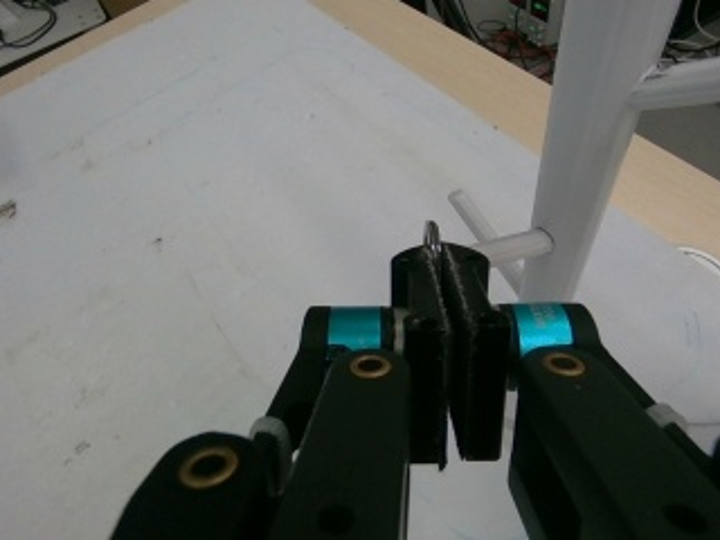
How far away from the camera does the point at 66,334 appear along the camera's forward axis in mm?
333

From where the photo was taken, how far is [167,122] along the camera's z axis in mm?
436

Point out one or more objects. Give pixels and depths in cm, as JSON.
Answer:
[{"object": "white stand", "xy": [595, 124], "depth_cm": 10.6}]

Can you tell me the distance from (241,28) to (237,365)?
364 mm

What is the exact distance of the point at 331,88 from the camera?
1.362ft

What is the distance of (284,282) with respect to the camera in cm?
32.0

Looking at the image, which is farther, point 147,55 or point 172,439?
point 147,55

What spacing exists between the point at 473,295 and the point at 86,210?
39.1 cm

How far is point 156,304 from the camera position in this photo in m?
0.332

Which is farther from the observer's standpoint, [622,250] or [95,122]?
[95,122]

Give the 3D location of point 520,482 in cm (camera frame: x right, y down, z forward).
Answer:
(2.5, 3.3, 7.5)

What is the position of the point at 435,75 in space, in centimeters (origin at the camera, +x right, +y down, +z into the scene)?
(6.5, -16.7, 41.6)

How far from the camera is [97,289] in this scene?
34.9cm

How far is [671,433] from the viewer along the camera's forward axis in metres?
0.062

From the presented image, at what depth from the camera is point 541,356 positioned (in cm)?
7.2

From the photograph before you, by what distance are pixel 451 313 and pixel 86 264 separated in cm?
34.7

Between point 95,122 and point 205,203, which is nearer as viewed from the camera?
point 205,203

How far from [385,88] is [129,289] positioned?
24.9 cm
